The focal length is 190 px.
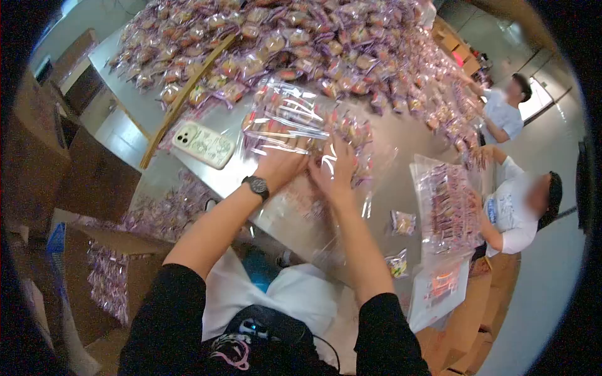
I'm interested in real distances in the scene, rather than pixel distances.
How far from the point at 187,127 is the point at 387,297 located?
58.6 centimetres

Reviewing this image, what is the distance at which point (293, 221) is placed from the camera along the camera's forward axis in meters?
0.445

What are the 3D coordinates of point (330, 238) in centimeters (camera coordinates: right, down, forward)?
(8.2, 12.9, 45.8)

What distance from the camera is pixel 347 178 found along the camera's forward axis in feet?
1.348

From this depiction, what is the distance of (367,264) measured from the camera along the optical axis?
31.2 centimetres

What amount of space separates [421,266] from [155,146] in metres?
0.871

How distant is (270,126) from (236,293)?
0.434 metres

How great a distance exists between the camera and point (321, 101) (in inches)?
20.70

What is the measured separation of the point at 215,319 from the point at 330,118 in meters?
0.605

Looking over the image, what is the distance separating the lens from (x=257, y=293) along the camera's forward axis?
18.37 inches

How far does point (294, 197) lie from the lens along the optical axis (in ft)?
1.530

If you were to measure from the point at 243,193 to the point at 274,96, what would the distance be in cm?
25.5

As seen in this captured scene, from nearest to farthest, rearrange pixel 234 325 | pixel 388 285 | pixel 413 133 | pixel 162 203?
1. pixel 388 285
2. pixel 234 325
3. pixel 413 133
4. pixel 162 203

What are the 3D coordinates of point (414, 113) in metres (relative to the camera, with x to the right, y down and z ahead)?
(0.486, -0.303, 0.652)

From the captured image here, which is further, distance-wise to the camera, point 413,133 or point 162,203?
point 162,203

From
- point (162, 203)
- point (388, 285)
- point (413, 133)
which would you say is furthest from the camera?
point (162, 203)

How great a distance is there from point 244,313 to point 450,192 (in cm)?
76.8

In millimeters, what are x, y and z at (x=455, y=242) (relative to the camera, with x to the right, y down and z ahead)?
(570, 201, 496)

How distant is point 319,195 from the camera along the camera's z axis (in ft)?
1.579

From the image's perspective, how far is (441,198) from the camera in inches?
21.80

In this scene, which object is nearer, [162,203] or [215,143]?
[215,143]

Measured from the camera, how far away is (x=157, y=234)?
85.1 cm
